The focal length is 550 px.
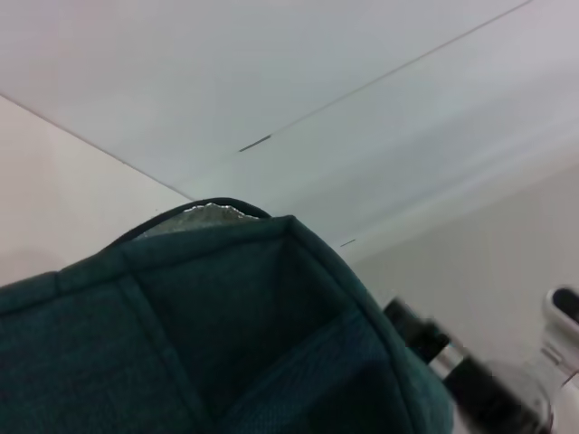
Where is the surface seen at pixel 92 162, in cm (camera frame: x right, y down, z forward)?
(-18.6, -5.6, 54.0)

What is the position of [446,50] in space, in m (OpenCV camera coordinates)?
(0.181, -0.188, 0.617)

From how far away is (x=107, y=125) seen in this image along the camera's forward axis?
0.524 meters

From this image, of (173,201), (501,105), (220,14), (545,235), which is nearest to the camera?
(220,14)

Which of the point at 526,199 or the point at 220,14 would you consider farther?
the point at 526,199

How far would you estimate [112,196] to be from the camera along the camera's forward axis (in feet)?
1.803

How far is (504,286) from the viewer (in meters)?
1.474

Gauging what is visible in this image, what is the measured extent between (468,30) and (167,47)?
13.06 inches

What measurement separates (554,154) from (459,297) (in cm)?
46.9

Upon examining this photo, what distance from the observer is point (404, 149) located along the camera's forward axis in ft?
2.825

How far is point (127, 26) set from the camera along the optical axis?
1.352ft

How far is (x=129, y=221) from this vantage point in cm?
56.3

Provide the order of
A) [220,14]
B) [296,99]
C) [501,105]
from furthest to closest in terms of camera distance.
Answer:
[501,105], [296,99], [220,14]

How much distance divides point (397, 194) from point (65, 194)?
0.739 meters

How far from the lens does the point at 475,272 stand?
4.890 ft

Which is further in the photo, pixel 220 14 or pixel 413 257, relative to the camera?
pixel 413 257

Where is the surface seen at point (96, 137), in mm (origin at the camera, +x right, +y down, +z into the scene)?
(-182, -79, 538)

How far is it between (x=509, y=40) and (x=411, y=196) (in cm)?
51.1

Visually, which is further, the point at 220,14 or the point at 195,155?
the point at 195,155

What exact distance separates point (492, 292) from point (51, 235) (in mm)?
1300

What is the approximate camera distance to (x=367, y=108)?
0.683m

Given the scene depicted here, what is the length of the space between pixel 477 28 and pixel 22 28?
0.452 m

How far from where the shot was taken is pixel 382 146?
0.817m
